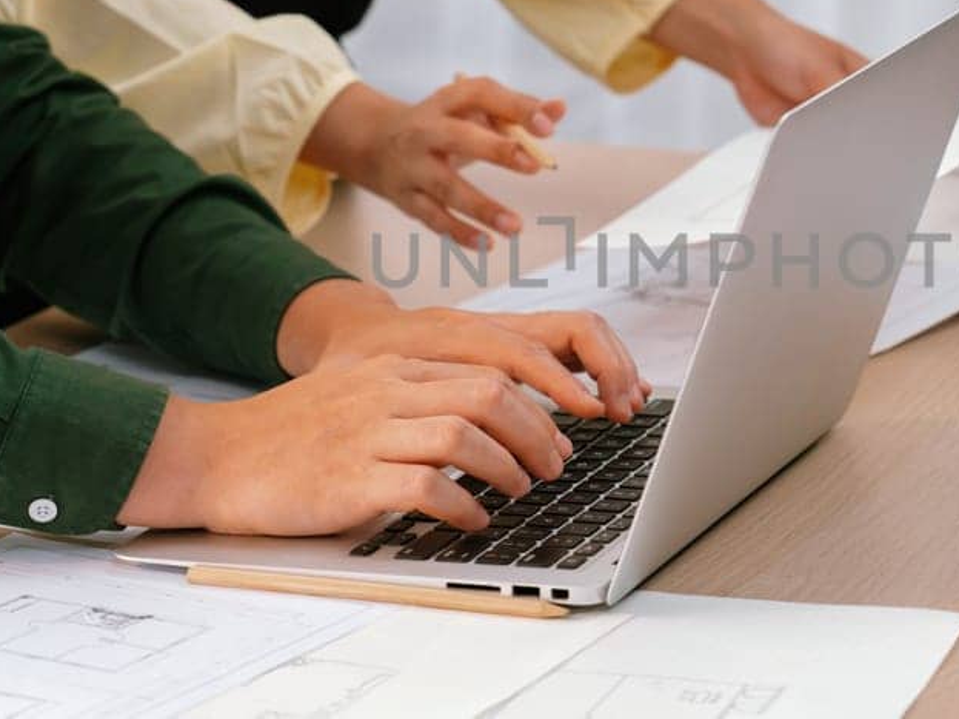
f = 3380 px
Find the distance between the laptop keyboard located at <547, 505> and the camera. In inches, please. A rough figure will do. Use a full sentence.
From where the picture was taken, the laptop keyboard located at <547, 505> is about 62 in away.
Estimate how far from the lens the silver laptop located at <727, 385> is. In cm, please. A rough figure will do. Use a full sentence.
The silver laptop located at <727, 385> is at a depth of 152 cm.
